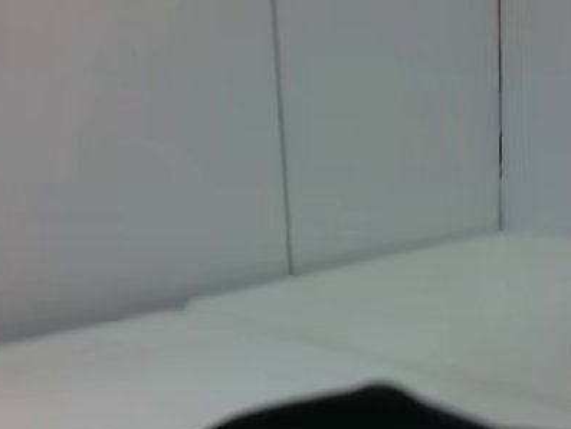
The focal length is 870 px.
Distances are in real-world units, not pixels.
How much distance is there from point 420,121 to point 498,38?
0.626ft

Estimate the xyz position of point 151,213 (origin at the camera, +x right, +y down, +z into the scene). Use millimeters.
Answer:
(-149, -1, 980)

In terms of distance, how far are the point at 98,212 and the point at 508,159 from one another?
2.094 ft

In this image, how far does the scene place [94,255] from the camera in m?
0.944

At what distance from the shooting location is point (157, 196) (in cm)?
98.2

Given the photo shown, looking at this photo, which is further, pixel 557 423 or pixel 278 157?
pixel 278 157

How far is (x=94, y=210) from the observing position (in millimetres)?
941

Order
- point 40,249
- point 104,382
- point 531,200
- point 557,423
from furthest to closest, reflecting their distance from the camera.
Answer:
1. point 531,200
2. point 40,249
3. point 104,382
4. point 557,423

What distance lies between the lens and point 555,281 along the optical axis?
0.952 metres

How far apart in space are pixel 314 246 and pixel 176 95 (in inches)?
10.52

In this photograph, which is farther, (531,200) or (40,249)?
(531,200)

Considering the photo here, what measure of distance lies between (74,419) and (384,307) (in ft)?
1.222

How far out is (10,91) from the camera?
88.7 centimetres

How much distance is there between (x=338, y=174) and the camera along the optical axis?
1128mm

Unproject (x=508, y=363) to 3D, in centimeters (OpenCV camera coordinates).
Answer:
(17.3, 11.5, 66.8)

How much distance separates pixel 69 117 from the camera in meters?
0.921

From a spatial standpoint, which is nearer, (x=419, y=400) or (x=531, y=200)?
(x=419, y=400)

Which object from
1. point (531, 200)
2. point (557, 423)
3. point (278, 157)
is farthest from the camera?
point (531, 200)

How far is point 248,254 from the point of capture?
41.58 inches

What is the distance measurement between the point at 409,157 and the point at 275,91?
0.236 m

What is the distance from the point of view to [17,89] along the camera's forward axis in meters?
0.891

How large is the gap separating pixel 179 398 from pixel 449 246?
667 millimetres

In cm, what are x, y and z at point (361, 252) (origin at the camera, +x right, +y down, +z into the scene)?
(10.2, 5.1, 115.9)
